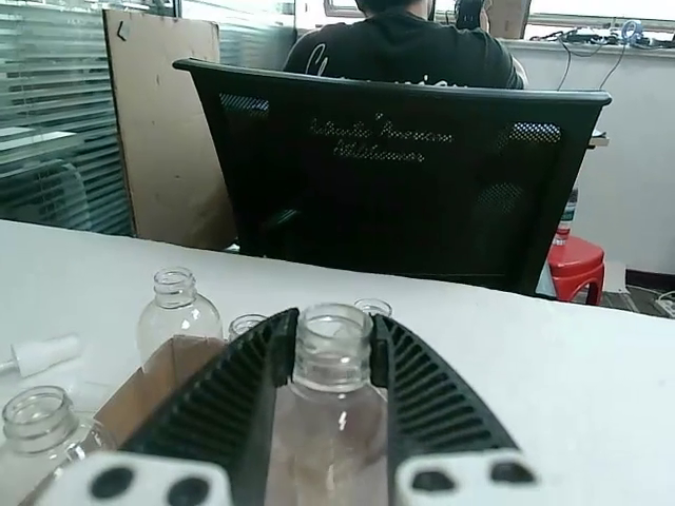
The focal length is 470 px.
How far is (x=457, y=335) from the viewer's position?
13.83 inches

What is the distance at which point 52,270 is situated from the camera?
39.2 centimetres

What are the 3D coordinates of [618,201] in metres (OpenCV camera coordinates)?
(0.979, -0.186, 1.722)

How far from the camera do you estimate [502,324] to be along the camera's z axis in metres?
0.373

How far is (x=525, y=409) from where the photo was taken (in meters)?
0.283

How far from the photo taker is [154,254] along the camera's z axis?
428mm

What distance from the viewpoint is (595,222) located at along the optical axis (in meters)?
1.765

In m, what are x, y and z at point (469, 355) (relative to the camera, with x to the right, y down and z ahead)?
(0.085, 0.071, 0.331)

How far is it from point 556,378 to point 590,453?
6.2cm

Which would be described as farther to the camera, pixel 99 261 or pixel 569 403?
pixel 99 261

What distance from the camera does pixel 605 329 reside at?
1.249 ft

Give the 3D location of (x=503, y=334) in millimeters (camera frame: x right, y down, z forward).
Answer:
(118, 61, 359)

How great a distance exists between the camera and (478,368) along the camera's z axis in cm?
31.9

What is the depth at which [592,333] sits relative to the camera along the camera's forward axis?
14.63 inches

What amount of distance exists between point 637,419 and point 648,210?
1.703 metres

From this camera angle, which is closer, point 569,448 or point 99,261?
point 569,448

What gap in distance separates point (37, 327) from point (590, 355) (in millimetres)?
390

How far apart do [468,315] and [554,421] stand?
0.374ft

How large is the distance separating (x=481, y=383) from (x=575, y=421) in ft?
0.184
